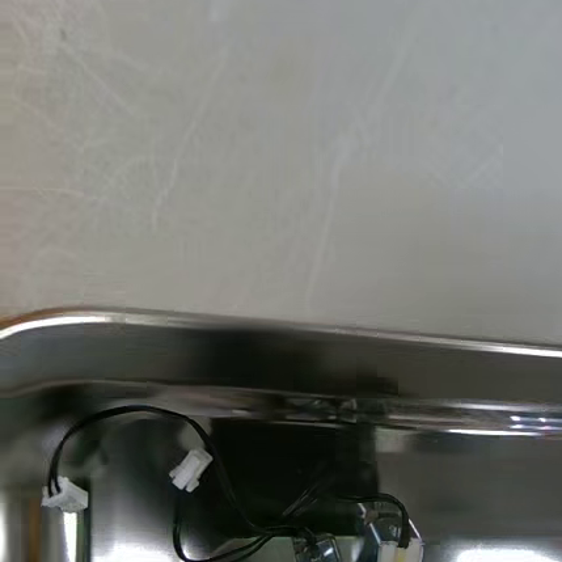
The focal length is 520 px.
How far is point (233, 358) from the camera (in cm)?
8.5
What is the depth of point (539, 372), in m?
0.094
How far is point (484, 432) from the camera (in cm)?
12.8
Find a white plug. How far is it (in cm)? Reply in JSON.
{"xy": [189, 474], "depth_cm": 12.0}
